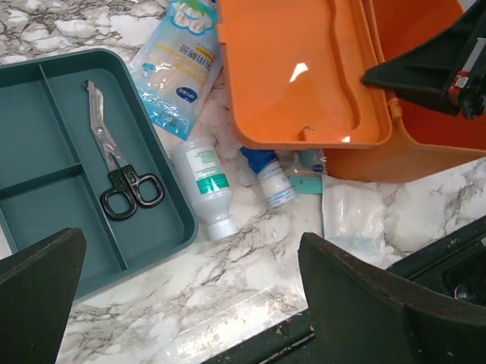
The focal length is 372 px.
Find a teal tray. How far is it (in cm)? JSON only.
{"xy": [39, 153], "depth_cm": 34.3}
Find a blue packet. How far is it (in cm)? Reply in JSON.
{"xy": [178, 62], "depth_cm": 41.2}
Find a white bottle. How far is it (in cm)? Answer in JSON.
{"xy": [208, 186], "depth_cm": 34.9}
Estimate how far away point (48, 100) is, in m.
0.359
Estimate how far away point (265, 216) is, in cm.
41.4
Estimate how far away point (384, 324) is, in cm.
7.8
